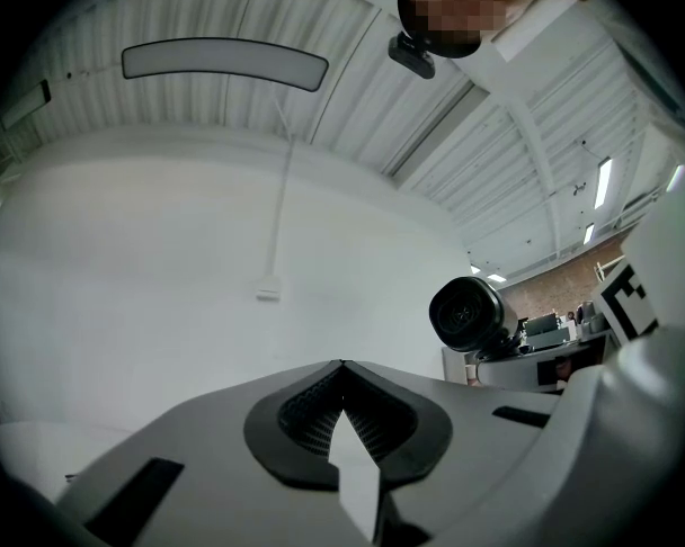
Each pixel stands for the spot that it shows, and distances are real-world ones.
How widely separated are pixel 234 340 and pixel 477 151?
2288 millimetres

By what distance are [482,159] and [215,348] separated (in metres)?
2.450

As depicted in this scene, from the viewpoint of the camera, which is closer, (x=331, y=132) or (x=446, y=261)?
(x=331, y=132)

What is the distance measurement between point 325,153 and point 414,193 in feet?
3.353

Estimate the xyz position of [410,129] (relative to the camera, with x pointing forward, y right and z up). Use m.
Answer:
(1.095, 0.555, 1.181)

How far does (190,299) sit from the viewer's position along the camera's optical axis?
0.503 metres

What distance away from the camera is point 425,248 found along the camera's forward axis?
4.248ft

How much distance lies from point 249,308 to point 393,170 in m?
1.689

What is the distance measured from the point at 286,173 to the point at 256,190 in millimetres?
258

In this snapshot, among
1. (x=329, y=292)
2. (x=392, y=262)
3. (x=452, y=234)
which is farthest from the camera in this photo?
(x=452, y=234)

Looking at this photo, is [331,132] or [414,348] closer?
[414,348]

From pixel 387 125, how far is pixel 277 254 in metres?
1.315

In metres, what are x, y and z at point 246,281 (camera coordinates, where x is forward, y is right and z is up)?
(0.624, -0.383, -0.033)

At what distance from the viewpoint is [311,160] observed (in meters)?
1.119

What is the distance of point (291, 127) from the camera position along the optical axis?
1069 millimetres

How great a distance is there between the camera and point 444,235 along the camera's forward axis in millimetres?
1592

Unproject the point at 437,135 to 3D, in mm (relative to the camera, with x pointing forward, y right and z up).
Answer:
(1025, 751, 1099)

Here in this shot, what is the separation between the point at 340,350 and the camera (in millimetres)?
677

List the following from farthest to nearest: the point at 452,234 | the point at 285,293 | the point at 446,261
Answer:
the point at 452,234, the point at 446,261, the point at 285,293

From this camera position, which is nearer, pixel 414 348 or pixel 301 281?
pixel 301 281

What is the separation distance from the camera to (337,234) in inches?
36.60

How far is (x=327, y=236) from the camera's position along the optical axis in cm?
89.1

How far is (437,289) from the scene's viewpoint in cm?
115.5
